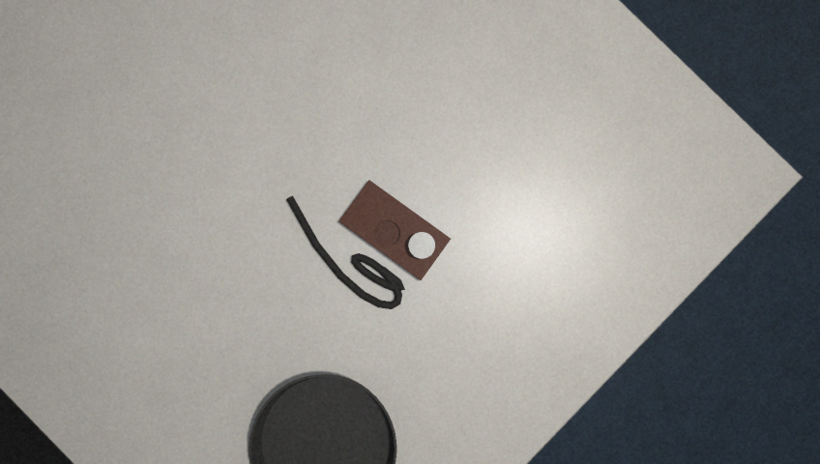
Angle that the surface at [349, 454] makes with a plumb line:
90 degrees
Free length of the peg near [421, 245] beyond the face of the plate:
0.011 metres
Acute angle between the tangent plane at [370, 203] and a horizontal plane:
0 degrees
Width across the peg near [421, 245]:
0.023 metres
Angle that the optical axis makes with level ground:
88 degrees
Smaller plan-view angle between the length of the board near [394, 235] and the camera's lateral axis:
36 degrees
